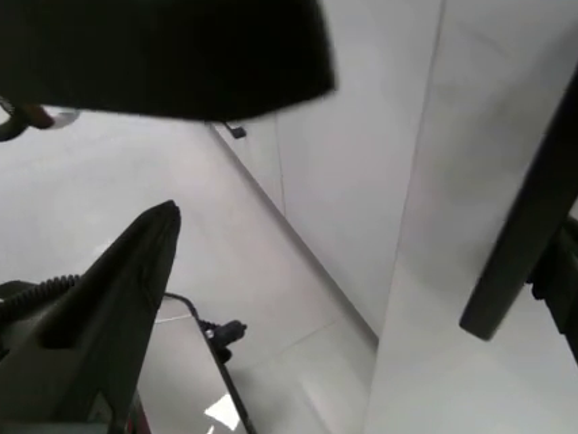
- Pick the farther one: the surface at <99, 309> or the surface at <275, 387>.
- the surface at <275, 387>
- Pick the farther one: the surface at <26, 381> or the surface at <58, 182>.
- the surface at <58, 182>
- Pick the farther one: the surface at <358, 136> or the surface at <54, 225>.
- the surface at <54, 225>
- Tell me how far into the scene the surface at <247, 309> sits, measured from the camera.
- 820 millimeters
